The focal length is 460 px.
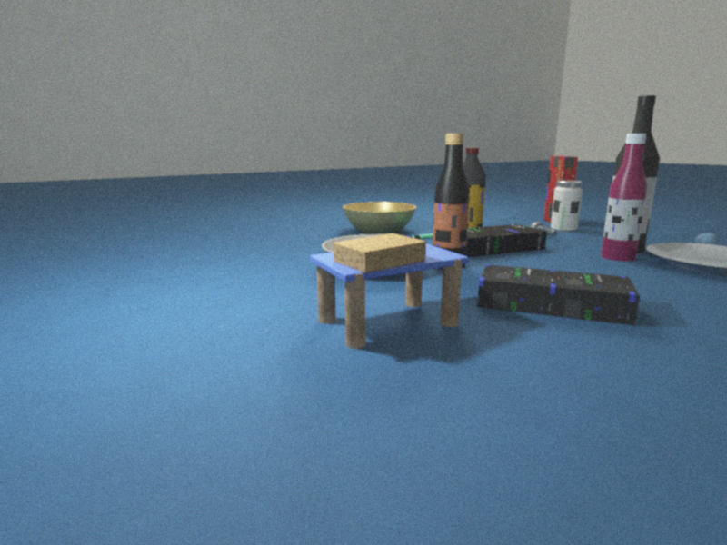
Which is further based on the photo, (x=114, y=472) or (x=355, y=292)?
(x=355, y=292)

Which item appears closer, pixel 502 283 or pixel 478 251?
pixel 502 283

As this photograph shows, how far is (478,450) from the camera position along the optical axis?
0.338 m

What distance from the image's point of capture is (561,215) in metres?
1.142

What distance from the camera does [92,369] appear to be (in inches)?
18.15

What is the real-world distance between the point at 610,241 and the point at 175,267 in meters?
0.812

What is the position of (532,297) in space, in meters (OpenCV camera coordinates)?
(0.219, 0.033, 0.600)

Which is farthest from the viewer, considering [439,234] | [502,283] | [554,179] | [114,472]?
[554,179]

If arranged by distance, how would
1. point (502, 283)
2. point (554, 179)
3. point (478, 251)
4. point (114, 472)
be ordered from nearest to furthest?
1. point (114, 472)
2. point (502, 283)
3. point (478, 251)
4. point (554, 179)

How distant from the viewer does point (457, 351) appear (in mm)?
496

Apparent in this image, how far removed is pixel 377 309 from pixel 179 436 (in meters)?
0.322

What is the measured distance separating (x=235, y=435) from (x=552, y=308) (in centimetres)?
42.4

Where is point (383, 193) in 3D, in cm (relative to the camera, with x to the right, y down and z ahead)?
(9.1, -35.3, 204.6)

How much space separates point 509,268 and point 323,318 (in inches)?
11.32

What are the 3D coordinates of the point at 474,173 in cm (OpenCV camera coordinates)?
(25.5, -22.6, 105.4)

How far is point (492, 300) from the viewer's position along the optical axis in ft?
2.032

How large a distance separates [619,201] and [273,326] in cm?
67.6

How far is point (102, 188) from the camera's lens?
2.292 m

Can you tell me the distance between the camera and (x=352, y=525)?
0.893 ft

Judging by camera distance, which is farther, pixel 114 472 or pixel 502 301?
pixel 502 301

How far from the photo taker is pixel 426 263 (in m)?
0.523

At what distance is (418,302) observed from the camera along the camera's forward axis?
24.85 inches

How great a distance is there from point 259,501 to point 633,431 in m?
0.285
